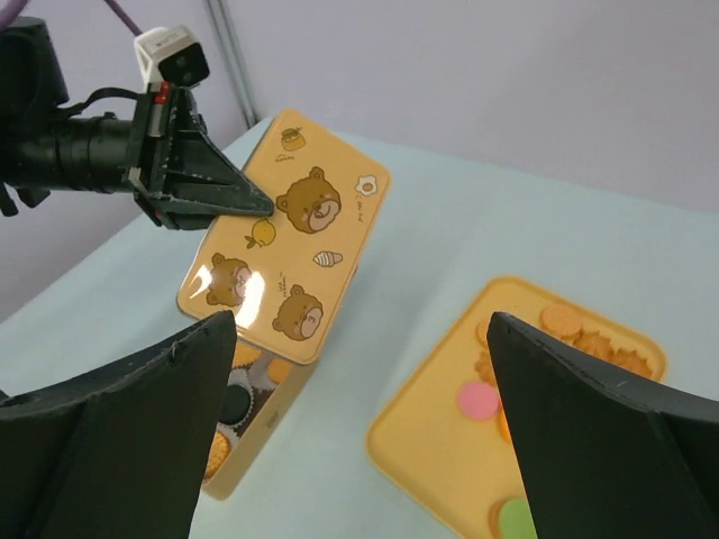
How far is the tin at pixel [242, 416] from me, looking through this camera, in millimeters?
485 millimeters

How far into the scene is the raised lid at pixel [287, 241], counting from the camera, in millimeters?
342 millimeters

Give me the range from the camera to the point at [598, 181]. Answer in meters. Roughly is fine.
0.69 meters

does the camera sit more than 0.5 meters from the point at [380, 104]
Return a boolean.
True

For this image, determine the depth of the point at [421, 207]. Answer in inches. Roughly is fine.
28 inches

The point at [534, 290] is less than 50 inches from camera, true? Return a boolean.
True

